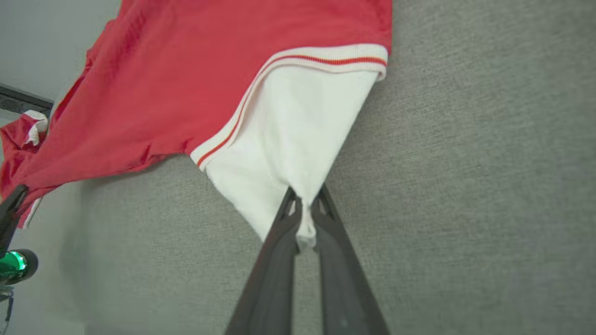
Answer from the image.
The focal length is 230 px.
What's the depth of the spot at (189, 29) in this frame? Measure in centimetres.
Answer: 21.1 cm
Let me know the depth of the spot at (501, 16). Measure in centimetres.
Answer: 11.5 cm
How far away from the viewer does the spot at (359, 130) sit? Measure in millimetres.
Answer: 136 mm
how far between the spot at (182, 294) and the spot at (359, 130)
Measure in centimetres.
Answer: 18.4 cm
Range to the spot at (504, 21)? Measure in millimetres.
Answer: 114 mm
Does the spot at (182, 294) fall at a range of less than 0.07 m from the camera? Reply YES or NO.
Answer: NO
